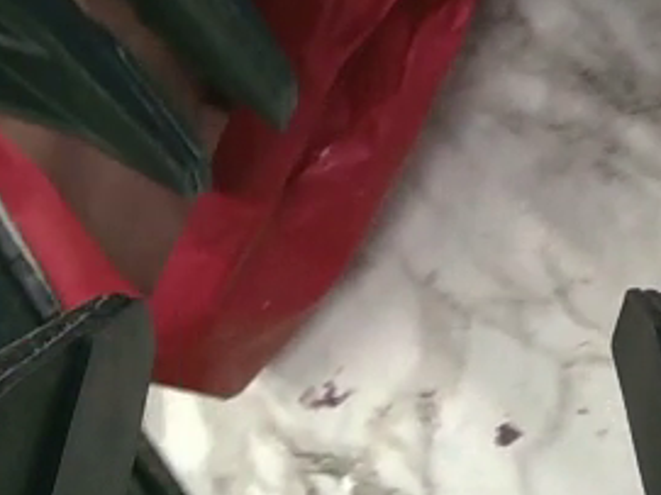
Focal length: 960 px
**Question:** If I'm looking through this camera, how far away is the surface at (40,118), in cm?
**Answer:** It's 19.5 centimetres away.

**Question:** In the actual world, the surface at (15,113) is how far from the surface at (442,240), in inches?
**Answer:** About 7.0 inches, straight-line.

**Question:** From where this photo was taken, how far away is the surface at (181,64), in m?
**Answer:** Somewhere near 0.213 metres.

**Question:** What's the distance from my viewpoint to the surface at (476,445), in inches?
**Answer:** Looks like 13.1 inches.

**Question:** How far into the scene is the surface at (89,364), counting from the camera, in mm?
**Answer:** 125 millimetres or so.

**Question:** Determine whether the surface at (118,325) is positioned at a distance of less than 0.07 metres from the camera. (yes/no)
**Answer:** no

